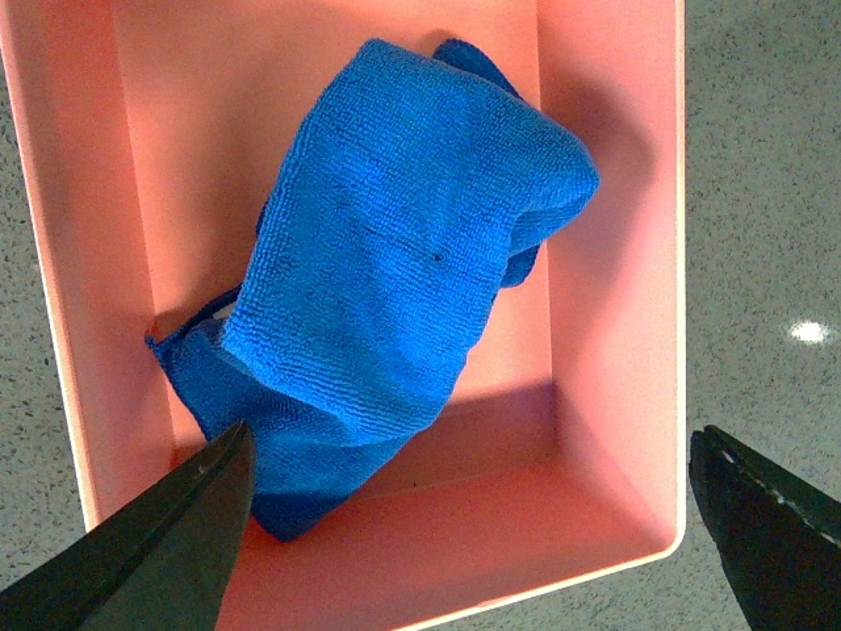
Query: Sorting the image centre and the salmon-pink bin at pixel column 618, row 288 by x ascending, which comes first, the centre or the object? Return JSON.
Result: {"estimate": "the centre"}
Query: Suppose the salmon-pink bin at pixel column 618, row 288 moved straight down the image without any sideways drift. Would it end up in the left half of the frame? Return JSON.
Result: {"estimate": "no"}
